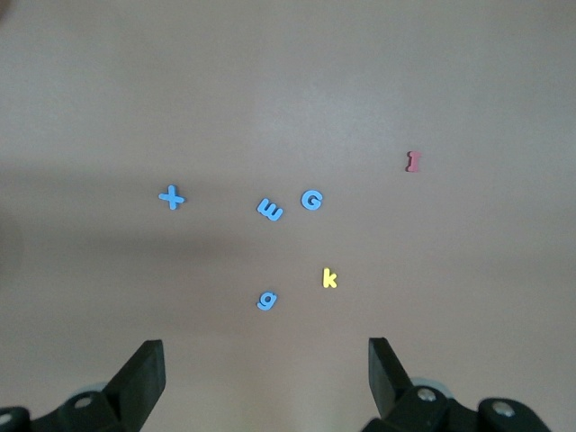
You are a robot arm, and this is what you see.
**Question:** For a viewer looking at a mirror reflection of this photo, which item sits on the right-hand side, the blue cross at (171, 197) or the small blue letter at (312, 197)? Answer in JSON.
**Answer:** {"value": "the blue cross"}

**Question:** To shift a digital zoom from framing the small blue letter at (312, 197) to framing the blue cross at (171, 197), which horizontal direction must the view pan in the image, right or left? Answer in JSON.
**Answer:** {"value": "left"}

